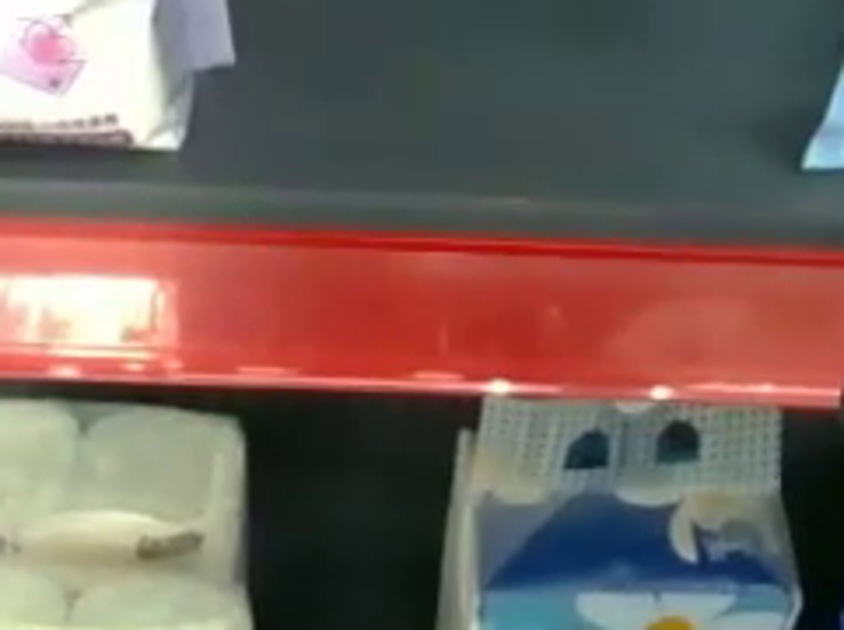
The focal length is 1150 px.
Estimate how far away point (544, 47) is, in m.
0.343
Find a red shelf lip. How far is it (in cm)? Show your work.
Pixel: (152, 302)
Opposite edges: (322, 386), (328, 232)
Size in pixels = √((328 − 322)² + (386 − 232)²) = 154 px
Real size ≈ 3.9 cm
Distance = focal length × real size ÷ size in pixels = 1150 × 3.9 ÷ 154 = 29.1 cm
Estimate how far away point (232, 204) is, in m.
0.288
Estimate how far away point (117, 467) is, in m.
0.591
